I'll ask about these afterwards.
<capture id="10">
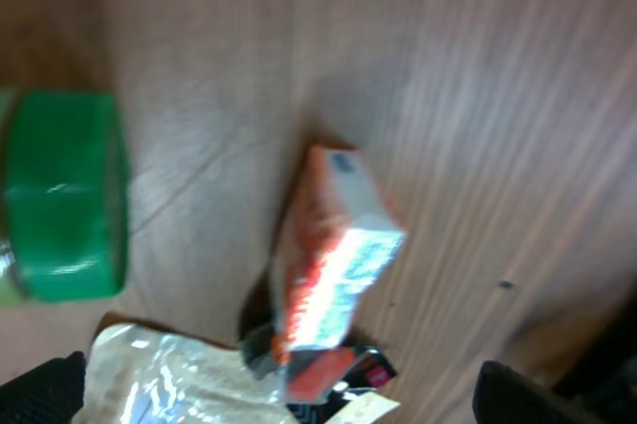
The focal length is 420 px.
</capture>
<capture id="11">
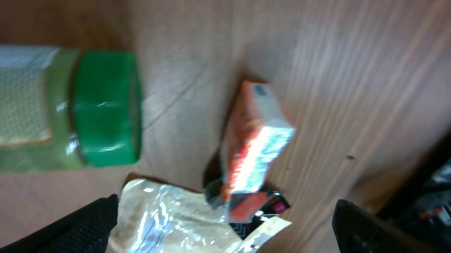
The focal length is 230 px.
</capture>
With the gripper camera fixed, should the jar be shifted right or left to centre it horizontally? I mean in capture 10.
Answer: right
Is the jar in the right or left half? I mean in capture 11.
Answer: left
